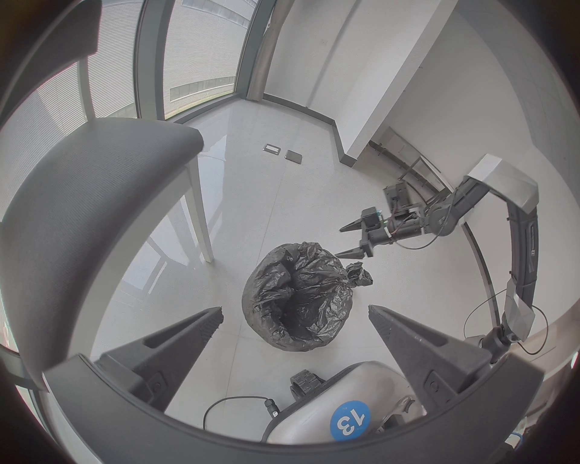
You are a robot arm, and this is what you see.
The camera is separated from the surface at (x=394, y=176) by 174.5 centimeters.
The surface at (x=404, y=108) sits 151.7 centimeters from the camera.
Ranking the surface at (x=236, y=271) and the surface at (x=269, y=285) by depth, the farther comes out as the surface at (x=236, y=271).
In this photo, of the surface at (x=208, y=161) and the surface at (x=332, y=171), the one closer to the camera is the surface at (x=208, y=161).
